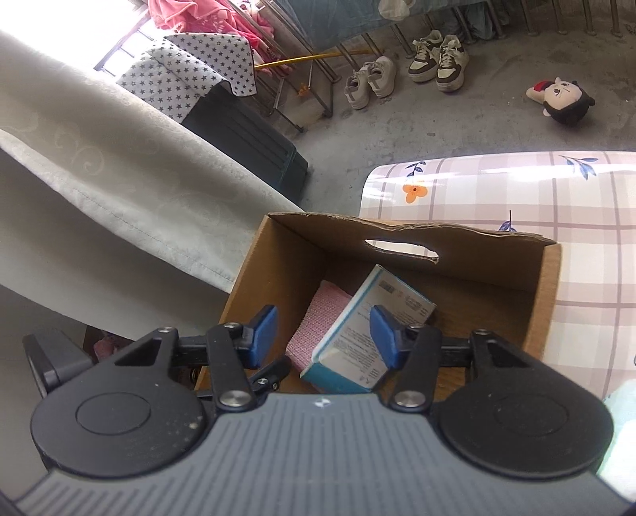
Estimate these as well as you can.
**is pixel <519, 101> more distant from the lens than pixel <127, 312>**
yep

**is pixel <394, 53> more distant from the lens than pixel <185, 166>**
yep

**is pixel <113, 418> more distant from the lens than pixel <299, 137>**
nope

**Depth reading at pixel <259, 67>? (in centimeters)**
It's 120.6 centimetres away.

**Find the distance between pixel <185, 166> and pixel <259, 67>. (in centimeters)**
roughly 89.6 centimetres

